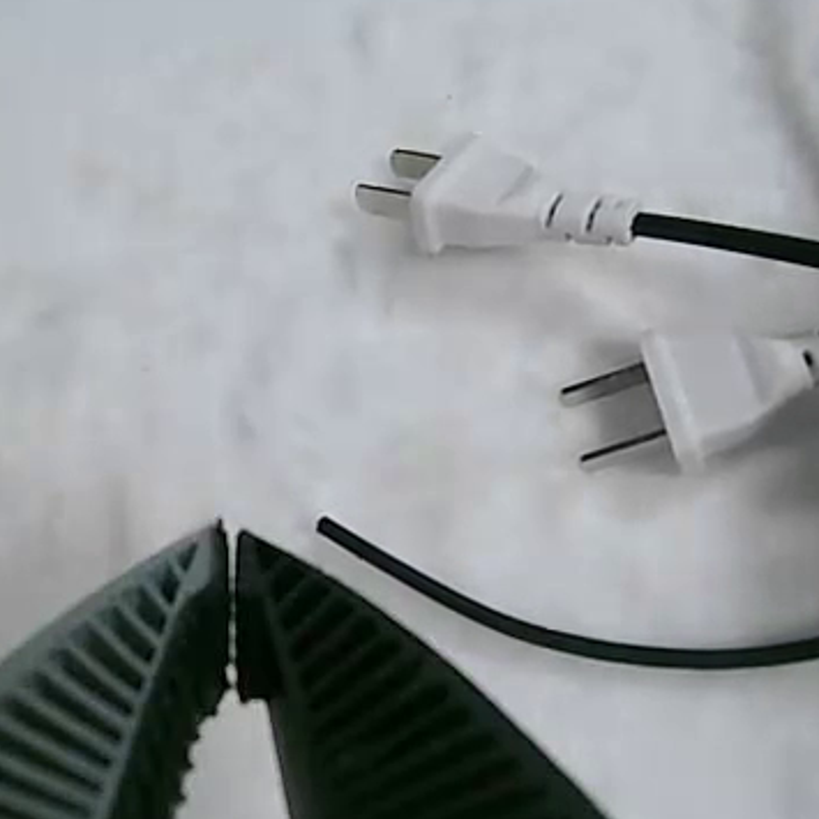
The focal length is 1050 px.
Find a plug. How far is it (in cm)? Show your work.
Location: (476, 197)
Opposite edges: (494, 147), (499, 246)
Size in pixels = √((499 − 494)² + (246 − 147)²) = 99 px
Physical size ≈ 1.6 cm
Distance from the camera = focal length × physical size ÷ size in pixels = 1050 × 1.6 ÷ 99 = 17.0 cm
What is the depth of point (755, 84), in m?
0.18
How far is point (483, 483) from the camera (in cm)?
16.8
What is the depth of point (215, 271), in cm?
19.0
